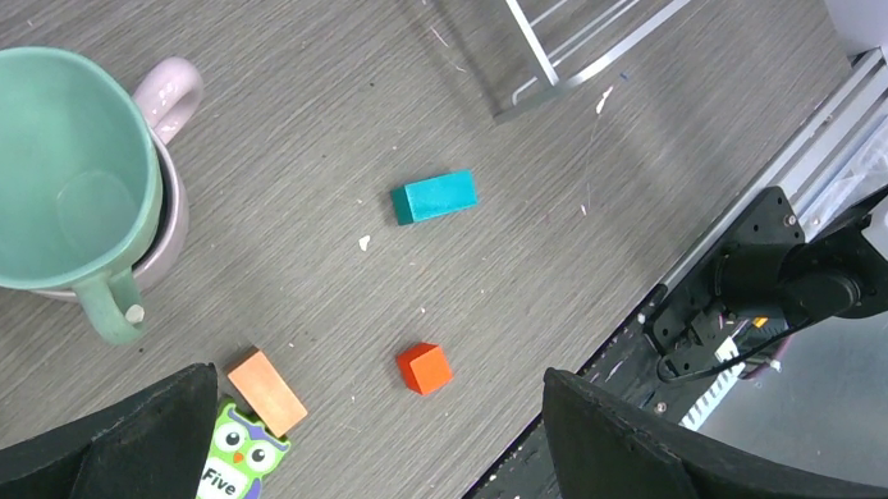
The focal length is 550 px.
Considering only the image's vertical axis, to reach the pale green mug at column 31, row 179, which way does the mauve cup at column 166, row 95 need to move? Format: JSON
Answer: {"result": "down"}
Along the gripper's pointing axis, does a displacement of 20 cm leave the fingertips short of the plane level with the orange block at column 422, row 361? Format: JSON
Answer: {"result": false}
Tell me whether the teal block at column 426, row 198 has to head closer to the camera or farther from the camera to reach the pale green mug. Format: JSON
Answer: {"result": "closer"}
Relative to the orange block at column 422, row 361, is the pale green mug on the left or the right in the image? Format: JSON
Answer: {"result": "left"}
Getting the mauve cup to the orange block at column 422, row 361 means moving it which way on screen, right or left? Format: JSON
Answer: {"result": "right"}
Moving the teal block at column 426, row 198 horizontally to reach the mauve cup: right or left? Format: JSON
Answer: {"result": "left"}
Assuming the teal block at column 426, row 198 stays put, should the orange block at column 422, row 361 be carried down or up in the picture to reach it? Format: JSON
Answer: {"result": "up"}
